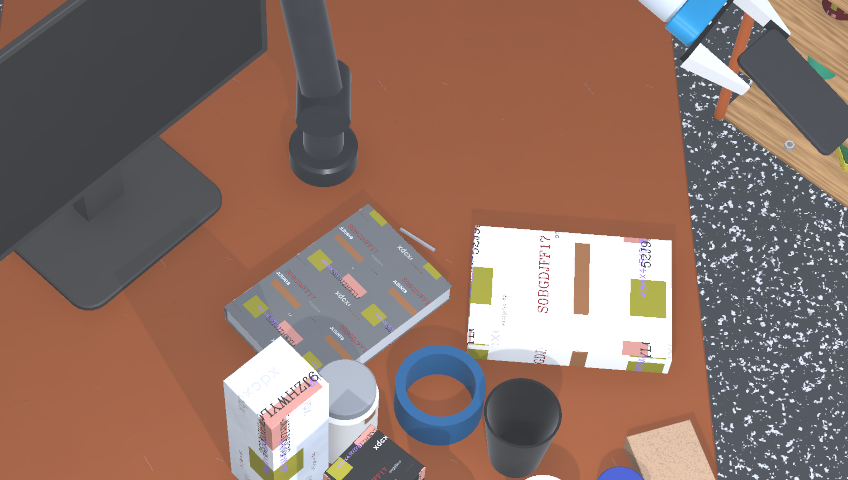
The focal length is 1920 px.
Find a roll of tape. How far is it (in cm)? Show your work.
Location: (441, 365)
Opposite edges: (440, 345), (440, 445)
Size in the image = 445 - 345 = 100 px
Actual size ≈ 10.8 cm
Depth = focal length * actual size / size in the image = 1920 * 10.8 / 100 = 207.4 cm
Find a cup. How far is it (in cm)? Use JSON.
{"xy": [520, 424], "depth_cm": 207.2}
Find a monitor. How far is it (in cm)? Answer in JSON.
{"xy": [105, 131], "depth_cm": 207.1}
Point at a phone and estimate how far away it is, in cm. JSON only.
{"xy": [797, 90], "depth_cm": 210.8}
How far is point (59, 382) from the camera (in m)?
2.093
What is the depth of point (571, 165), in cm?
227.5
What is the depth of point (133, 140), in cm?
213.1
